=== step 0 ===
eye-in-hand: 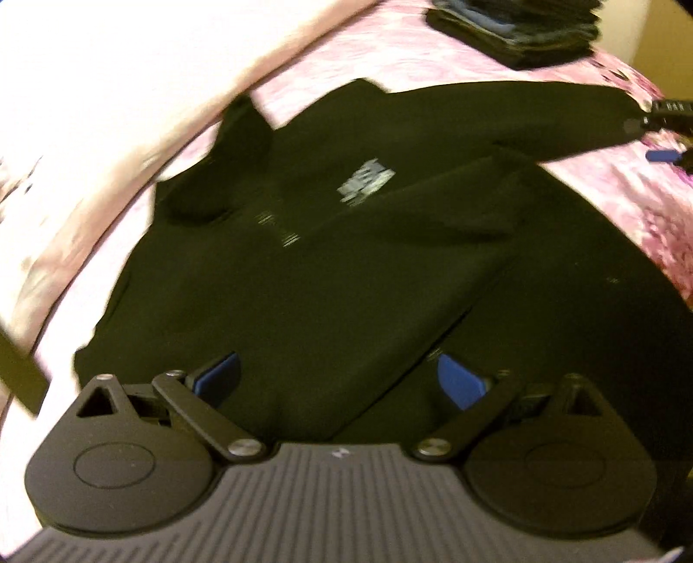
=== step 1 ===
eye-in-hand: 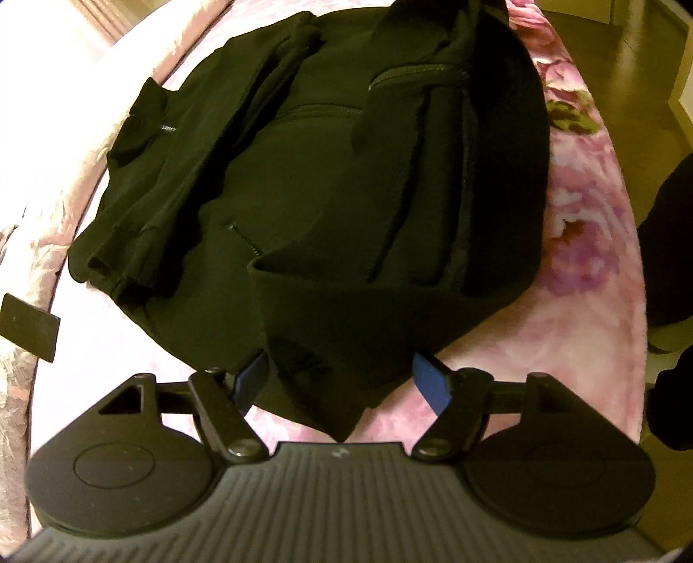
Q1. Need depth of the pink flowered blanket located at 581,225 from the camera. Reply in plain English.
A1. 182mm from the camera.

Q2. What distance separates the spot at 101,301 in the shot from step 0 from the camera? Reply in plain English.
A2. Approximately 310mm.

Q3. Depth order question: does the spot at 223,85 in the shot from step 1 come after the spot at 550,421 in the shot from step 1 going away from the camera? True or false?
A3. true

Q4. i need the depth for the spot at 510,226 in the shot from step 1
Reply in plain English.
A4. Its depth is about 180mm.

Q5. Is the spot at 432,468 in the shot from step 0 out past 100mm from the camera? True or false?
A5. false

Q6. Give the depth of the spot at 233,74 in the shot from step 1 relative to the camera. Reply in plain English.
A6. Approximately 342mm.

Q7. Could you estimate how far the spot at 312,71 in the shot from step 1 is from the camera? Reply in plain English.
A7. 317mm from the camera.

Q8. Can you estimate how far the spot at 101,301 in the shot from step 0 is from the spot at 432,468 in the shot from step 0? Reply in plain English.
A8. I'd say 401mm.

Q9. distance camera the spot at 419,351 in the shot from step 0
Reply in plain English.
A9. It's roughly 224mm from the lens.

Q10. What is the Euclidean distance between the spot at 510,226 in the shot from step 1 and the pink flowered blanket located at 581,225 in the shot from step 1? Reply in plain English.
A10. 66mm

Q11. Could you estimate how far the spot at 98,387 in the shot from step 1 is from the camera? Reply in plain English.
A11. About 300mm from the camera.

